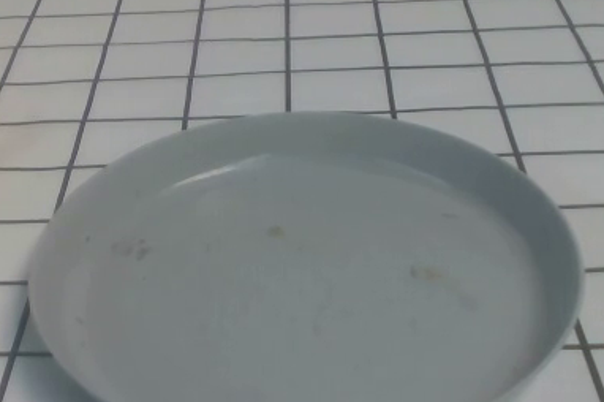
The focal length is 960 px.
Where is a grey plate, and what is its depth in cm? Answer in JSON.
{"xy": [301, 290], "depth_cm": 34.5}
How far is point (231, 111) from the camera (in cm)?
44.7
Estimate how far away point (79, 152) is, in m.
0.428
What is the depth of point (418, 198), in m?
0.382
